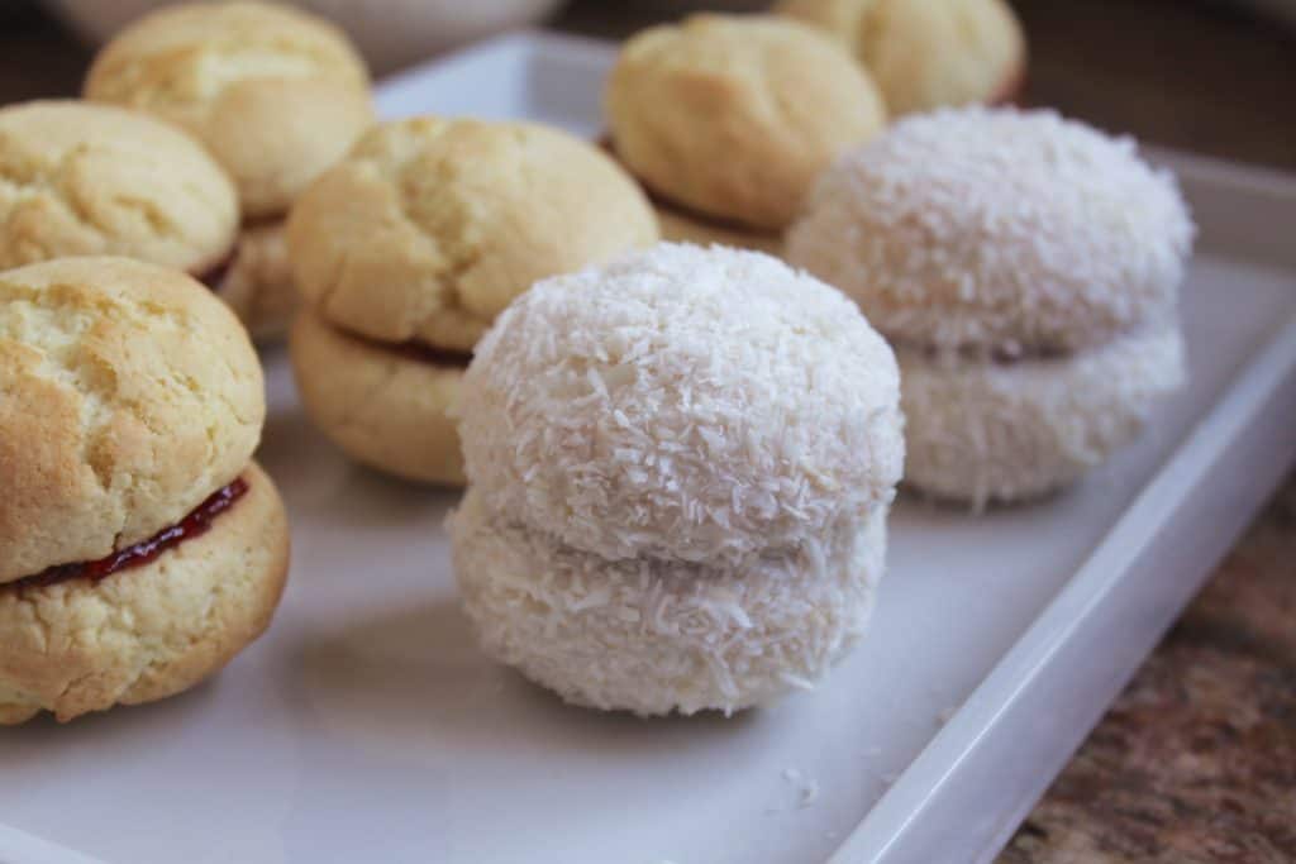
real length of the bottom half of cookie @ (663, 614) - 45 mm
real length of the golden brown biscuit @ (456, 224) - 46 mm
the baked pastry @ (676, 481) - width - 51 mm
range to the baked pastry @ (676, 481) - 259 mm
straight-line distance the golden brown biscuit @ (456, 224) to the baked pastry @ (676, 481) - 67 mm
